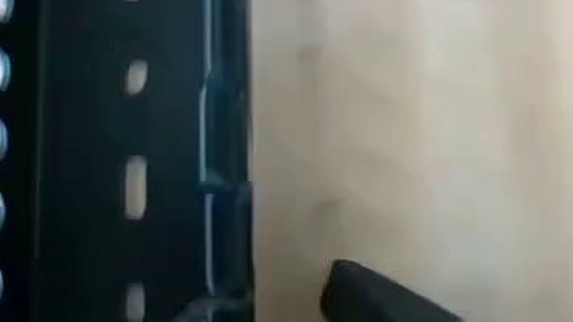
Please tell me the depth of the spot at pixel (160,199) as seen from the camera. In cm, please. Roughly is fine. Approx. 11 cm
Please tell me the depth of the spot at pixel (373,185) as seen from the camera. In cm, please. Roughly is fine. Approx. 11 cm
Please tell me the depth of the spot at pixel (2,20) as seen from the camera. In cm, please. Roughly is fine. Approx. 11 cm
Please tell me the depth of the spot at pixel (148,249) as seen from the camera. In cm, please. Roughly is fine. Approx. 11 cm
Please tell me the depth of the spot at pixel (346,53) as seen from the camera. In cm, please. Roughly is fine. Approx. 12 cm
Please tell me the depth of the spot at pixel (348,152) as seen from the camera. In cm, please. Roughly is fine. Approx. 11 cm
